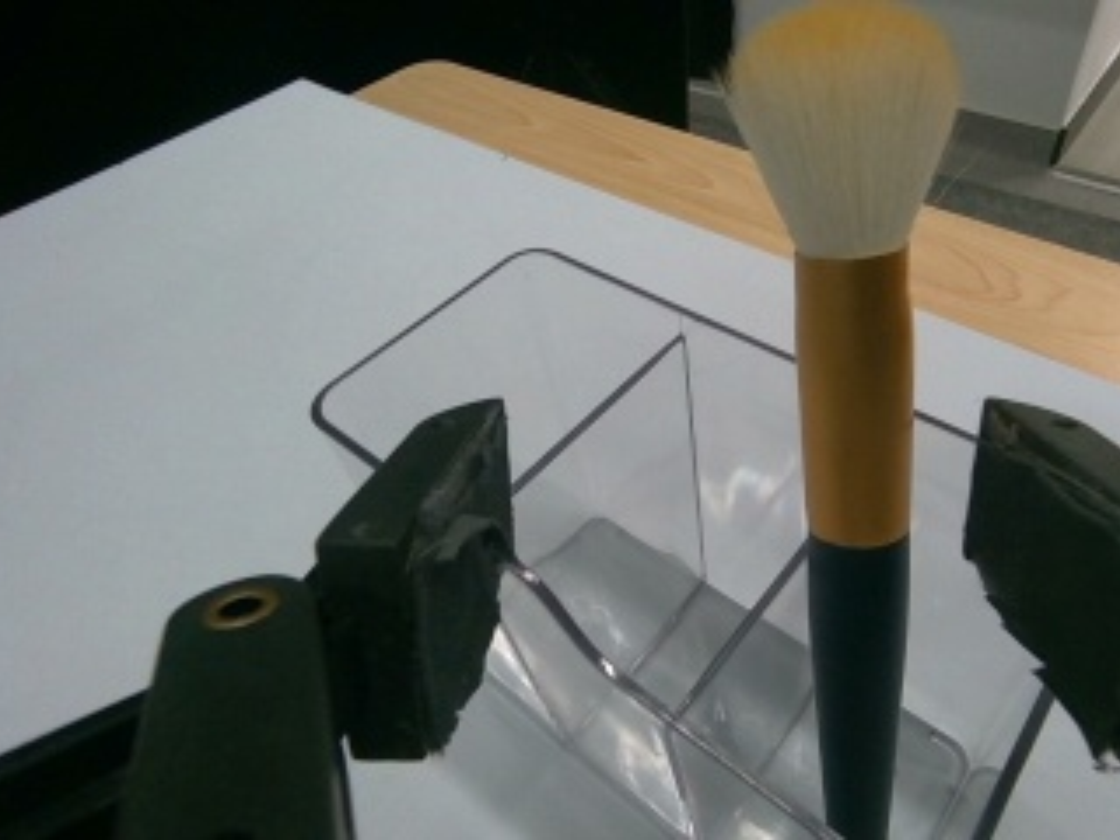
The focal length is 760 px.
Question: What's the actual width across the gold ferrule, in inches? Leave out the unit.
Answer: 0.6

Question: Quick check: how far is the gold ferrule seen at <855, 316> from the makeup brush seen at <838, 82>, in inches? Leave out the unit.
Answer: 1.2

